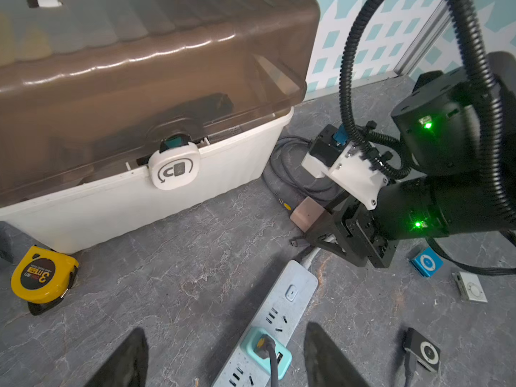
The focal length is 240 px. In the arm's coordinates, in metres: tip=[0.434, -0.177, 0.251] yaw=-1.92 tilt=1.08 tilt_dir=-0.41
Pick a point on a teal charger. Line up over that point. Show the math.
Teal charger: pixel (283, 364)
Where the gripper would land: (202, 371)
Offset right in the image ≈ 0.090 m
Offset up in the image ≈ 0.004 m
Image right, in the arm's axes = (cos(yaw), sin(yaw)) = (cos(-1.92), sin(-1.92)) = (-0.342, -0.940)
Image up, in the arm's axes = (-sin(yaw), cos(yaw)) = (0.940, -0.342)
Move = offset right × image right + offset up × image up = 0.090 × (-0.342, -0.940) + 0.004 × (0.940, -0.342) = (-0.027, -0.086) m
Goal = tip + move = (0.434, -0.177) + (-0.027, -0.086) = (0.407, -0.263) m
Distance to move = √((-0.027)² + (-0.086)²) = 0.090 m
Lined up before moving (within 0.02 m)? 0.090 ≥ 0.02, so no
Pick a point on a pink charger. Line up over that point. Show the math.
Pink charger: pixel (308, 217)
Where the gripper would land: (202, 371)
Offset right in the image ≈ 0.160 m
Offset up in the image ≈ 0.195 m
Image right, in the arm's axes = (cos(yaw), sin(yaw)) = (cos(-1.92), sin(-1.92)) = (-0.342, -0.940)
Image up, in the arm's axes = (-sin(yaw), cos(yaw)) = (0.940, -0.342)
Move = offset right × image right + offset up × image up = 0.160 × (-0.342, -0.940) + 0.195 × (0.940, -0.342) = (0.129, -0.217) m
Goal = tip + move = (0.434, -0.177) + (0.129, -0.217) = (0.563, -0.394) m
Distance to move = √(0.129² + (-0.217)²) = 0.252 m
Lined up before moving (within 0.02 m)? 0.252 ≥ 0.02, so no
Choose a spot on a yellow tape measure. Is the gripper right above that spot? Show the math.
Yellow tape measure: pixel (44, 274)
Where the gripper would land: (202, 371)
Offset right in the image ≈ -0.198 m
Offset up in the image ≈ 0.091 m
Image right, in the arm's axes = (cos(yaw), sin(yaw)) = (cos(-1.92), sin(-1.92)) = (-0.342, -0.940)
Image up, in the arm's axes = (-sin(yaw), cos(yaw)) = (0.940, -0.342)
Move = offset right × image right + offset up × image up = -0.198 × (-0.342, -0.940) + 0.091 × (0.940, -0.342) = (0.153, 0.155) m
Goal = tip + move = (0.434, -0.177) + (0.153, 0.155) = (0.587, -0.022) m
Distance to move = √(0.153² + 0.155²) = 0.218 m
Lined up (within 0.02 m)? 0.218 ≥ 0.02, so no
